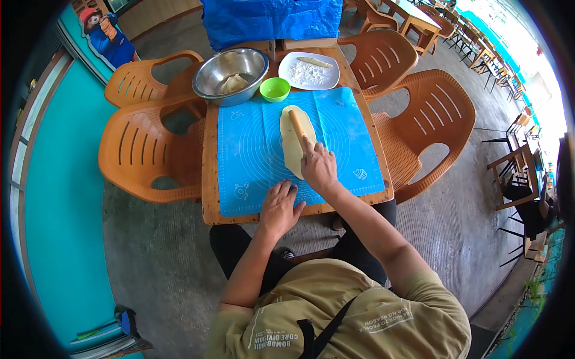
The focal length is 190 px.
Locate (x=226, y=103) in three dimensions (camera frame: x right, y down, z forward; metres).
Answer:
(-0.230, -0.266, 0.584)

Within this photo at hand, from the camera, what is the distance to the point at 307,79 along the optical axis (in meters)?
0.624

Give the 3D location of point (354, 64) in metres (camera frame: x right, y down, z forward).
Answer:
(0.420, -0.759, 1.003)

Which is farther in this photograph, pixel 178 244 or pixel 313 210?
pixel 178 244

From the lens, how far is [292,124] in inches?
21.93

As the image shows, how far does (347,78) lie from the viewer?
0.637 metres

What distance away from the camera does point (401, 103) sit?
1310 millimetres

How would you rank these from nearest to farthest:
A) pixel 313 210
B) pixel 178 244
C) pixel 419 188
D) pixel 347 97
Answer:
pixel 313 210 < pixel 347 97 < pixel 419 188 < pixel 178 244

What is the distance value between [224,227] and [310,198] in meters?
0.358

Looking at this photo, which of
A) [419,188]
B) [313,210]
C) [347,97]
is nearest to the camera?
[313,210]

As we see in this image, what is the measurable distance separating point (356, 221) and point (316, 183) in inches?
5.10

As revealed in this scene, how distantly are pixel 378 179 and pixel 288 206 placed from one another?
11.82 inches

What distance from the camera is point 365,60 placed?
928 mm

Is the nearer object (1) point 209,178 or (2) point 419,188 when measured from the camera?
(1) point 209,178

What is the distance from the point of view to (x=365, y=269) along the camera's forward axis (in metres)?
0.452

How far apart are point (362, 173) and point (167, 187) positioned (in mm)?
1221

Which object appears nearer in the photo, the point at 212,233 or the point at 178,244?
the point at 212,233

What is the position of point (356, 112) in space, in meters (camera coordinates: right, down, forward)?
(0.229, -0.235, 0.589)

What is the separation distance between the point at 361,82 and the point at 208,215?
1064 mm

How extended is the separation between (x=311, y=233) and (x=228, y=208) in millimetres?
673

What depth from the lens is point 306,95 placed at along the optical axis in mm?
607

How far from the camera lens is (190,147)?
90.5 centimetres

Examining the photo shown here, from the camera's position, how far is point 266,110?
58.5 centimetres
